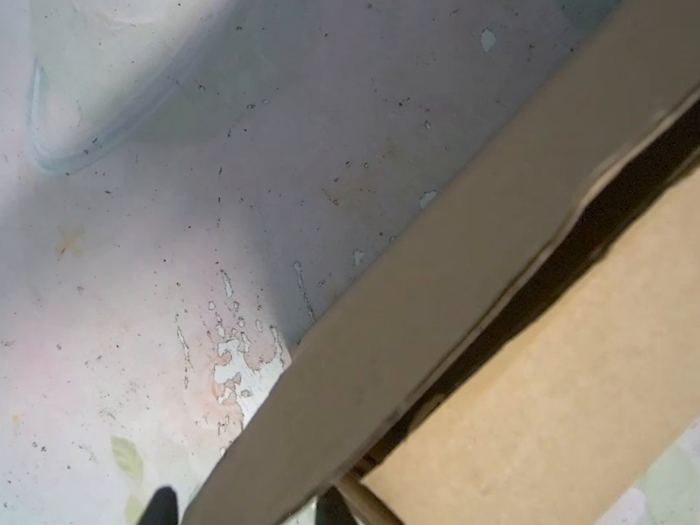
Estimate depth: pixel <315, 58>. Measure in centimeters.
28.2
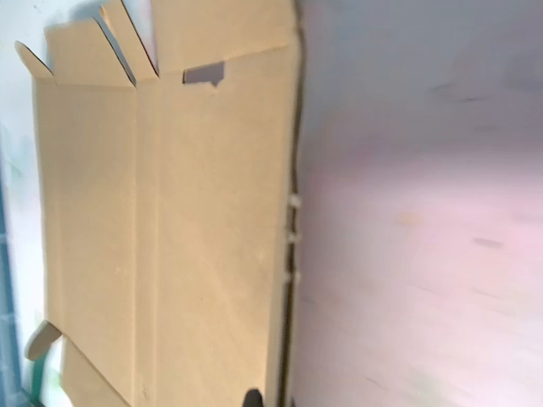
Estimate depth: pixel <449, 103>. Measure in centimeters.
15.5
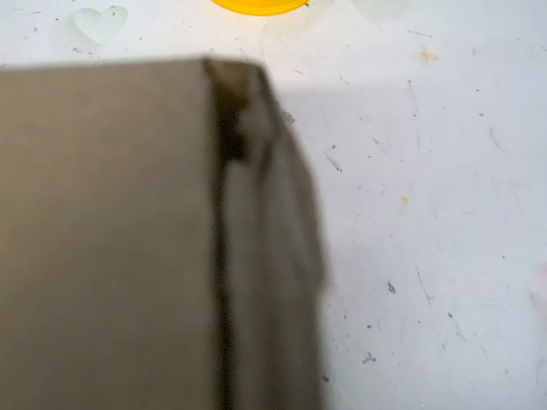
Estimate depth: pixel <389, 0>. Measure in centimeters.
28.0
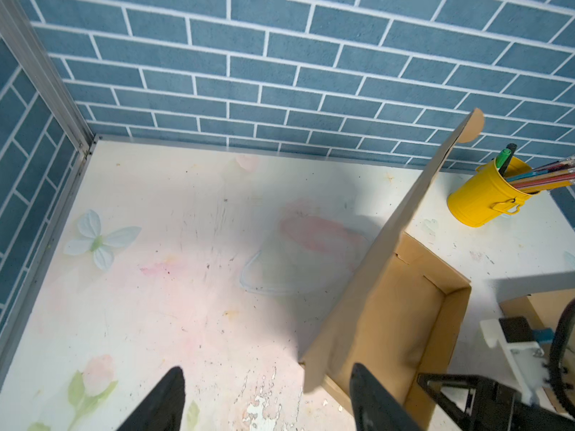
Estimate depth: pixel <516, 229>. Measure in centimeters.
62.2
